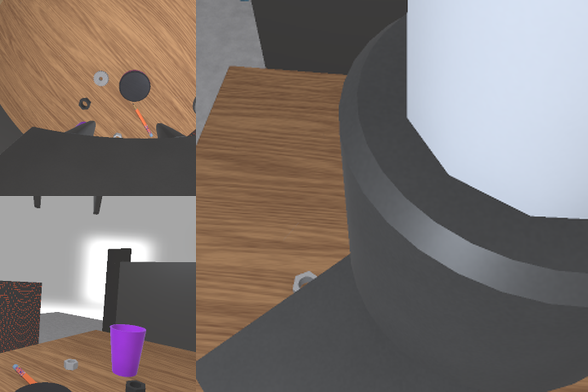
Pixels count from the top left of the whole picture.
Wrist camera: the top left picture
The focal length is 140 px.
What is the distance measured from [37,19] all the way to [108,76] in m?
0.316

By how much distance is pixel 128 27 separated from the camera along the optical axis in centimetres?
33.4

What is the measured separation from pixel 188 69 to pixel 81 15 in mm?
356

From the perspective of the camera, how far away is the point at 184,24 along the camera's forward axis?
0.949 ft

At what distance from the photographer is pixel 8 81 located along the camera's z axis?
0.491 metres

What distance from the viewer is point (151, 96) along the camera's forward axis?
14.85 inches

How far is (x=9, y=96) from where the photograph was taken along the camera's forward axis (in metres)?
0.511

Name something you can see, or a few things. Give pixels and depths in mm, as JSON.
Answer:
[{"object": "pencil", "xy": [142, 121], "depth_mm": 396}, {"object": "nut", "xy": [83, 105], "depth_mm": 426}, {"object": "can", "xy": [134, 86], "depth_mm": 345}, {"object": "gear", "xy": [99, 80], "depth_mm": 387}]

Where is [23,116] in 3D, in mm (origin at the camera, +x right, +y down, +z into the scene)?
(-318, 83, 520)

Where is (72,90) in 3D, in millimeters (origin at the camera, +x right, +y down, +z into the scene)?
(-81, -24, 428)

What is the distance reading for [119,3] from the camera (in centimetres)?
31.8

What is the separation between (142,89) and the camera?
34.2 cm

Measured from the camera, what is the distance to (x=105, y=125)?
0.439m
